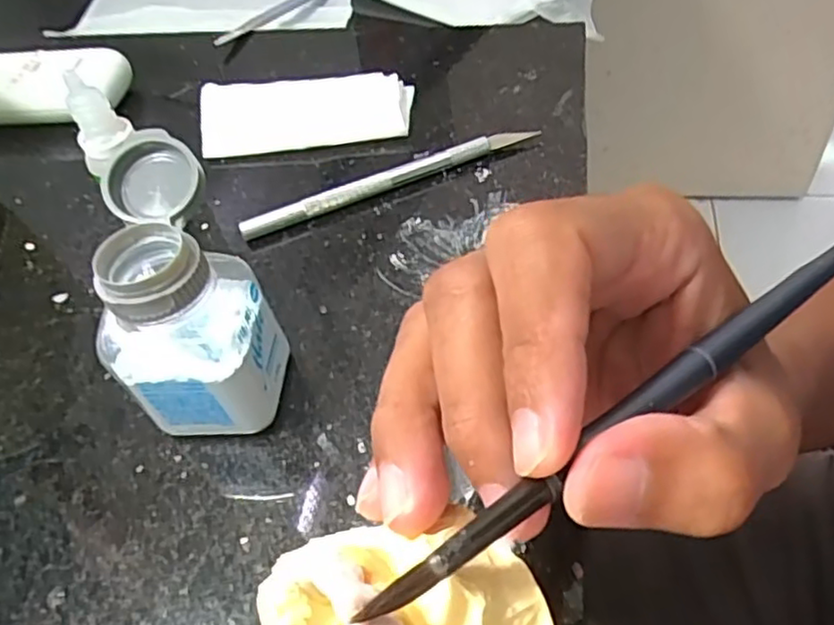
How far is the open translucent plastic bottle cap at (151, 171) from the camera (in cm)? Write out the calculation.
Edge pixels: (99, 178), (204, 178)
Actual span parallel to the image plane ≈ 3.2 cm
Apparent span = 204 - 99 = 105 px
Focal length ≈ 670 px
Distance = focal length · actual span / apparent span = 670 · 3.2 / 105 = 20.4 cm
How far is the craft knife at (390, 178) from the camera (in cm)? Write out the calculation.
Edge pixels: (241, 236), (536, 130)
Actual span parallel to the image plane ≈ 13.9 cm
Apparent span = √((536 - 241)² + (236 - 130)²) = 313 px
Distance = focal length · actual span / apparent span = 670 · 13.9 / 313 = 29.8 cm
